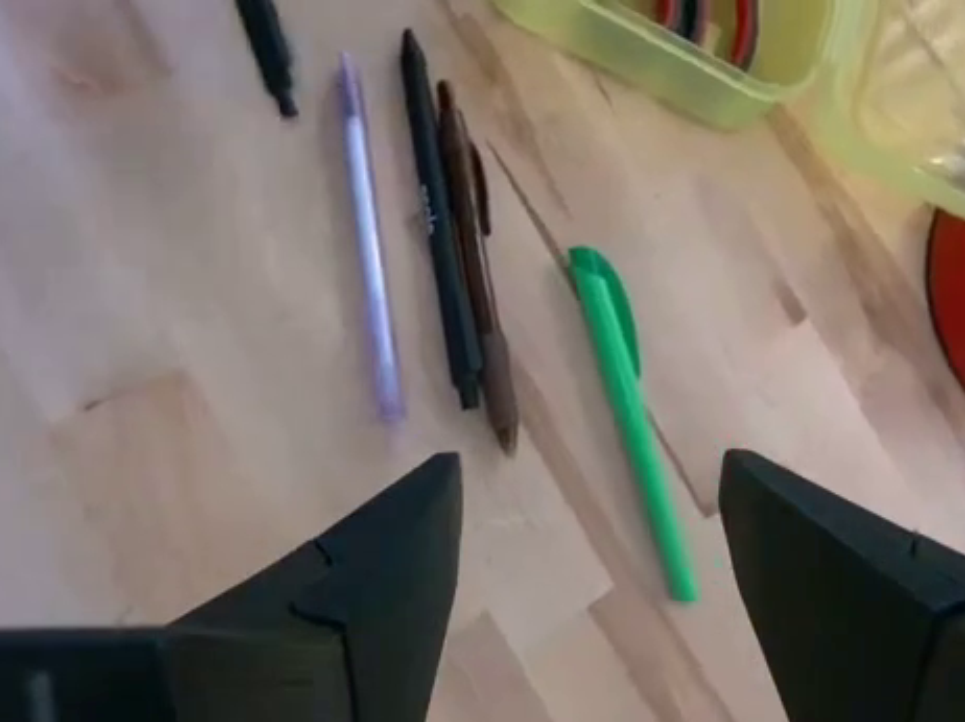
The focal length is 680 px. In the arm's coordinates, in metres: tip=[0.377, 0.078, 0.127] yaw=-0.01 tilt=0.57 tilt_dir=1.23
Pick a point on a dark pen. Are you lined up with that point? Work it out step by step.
Dark pen: pixel (456, 309)
Spot straight below the gripper: (496, 495)
Gap right in the picture ~ -0.017 m
Gap up in the picture ~ 0.066 m
Picture right, in the arm's axes = (cos(yaw), sin(yaw)) = (cos(-0.01), sin(-0.01)) = (1.000, -0.010)
Picture up, in the arm's axes = (-sin(yaw), cos(yaw)) = (0.010, 1.000)
Move = gap right * picture right + gap up * picture up = -0.017 * (1.000, -0.010) + 0.066 * (0.010, 1.000) = (-0.016, 0.066) m
Target = tip + move = (0.377, 0.078) + (-0.016, 0.066) = (0.361, 0.144) m
Length of the move = sqrt((-0.016)**2 + 0.066**2) = 0.068 m
Lined up (within 0.02 m)? 0.068 >= 0.02, so no
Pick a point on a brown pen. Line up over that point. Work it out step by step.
Brown pen: pixel (466, 176)
Spot straight below the gripper: (496, 495)
Gap right in the picture ~ -0.014 m
Gap up in the picture ~ 0.117 m
Picture right, in the arm's axes = (cos(yaw), sin(yaw)) = (cos(-0.01), sin(-0.01)) = (1.000, -0.010)
Picture up, in the arm's axes = (-sin(yaw), cos(yaw)) = (0.010, 1.000)
Move = gap right * picture right + gap up * picture up = -0.014 * (1.000, -0.010) + 0.117 * (0.010, 1.000) = (-0.013, 0.117) m
Target = tip + move = (0.377, 0.078) + (-0.013, 0.117) = (0.364, 0.195) m
Length of the move = sqrt((-0.013)**2 + 0.117**2) = 0.118 m
Lined up before moving (within 0.02 m)? 0.118 >= 0.02, so no
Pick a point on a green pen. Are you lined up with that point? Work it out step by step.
Green pen: pixel (604, 303)
Spot straight below the gripper: (496, 495)
Gap right in the picture ~ 0.040 m
Gap up in the picture ~ 0.072 m
Picture right, in the arm's axes = (cos(yaw), sin(yaw)) = (cos(-0.01), sin(-0.01)) = (1.000, -0.010)
Picture up, in the arm's axes = (-sin(yaw), cos(yaw)) = (0.010, 1.000)
Move = gap right * picture right + gap up * picture up = 0.040 * (1.000, -0.010) + 0.072 * (0.010, 1.000) = (0.041, 0.072) m
Target = tip + move = (0.377, 0.078) + (0.041, 0.072) = (0.418, 0.150) m
Length of the move = sqrt(0.041**2 + 0.072**2) = 0.083 m
Lined up (within 0.02 m)? 0.083 >= 0.02, so no
